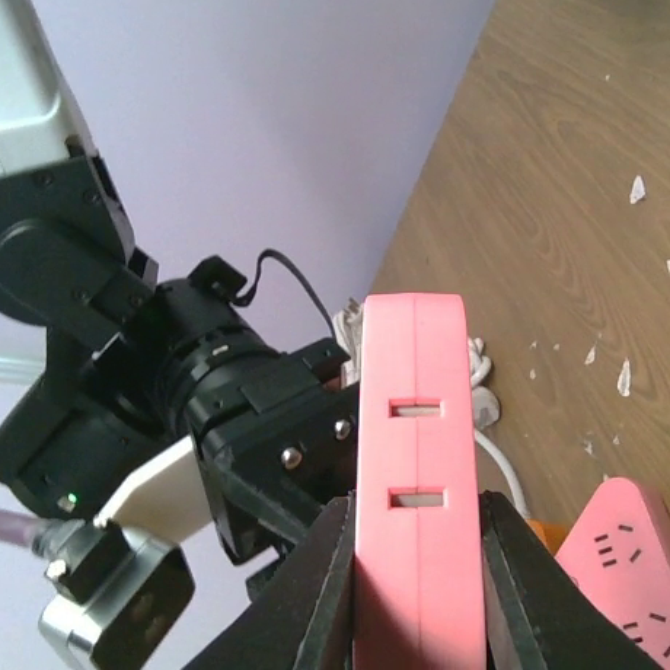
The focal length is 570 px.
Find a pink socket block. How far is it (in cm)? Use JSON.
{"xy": [417, 527], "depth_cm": 7.3}
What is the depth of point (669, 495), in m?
0.306
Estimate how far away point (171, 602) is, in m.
0.204
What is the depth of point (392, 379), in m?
0.083
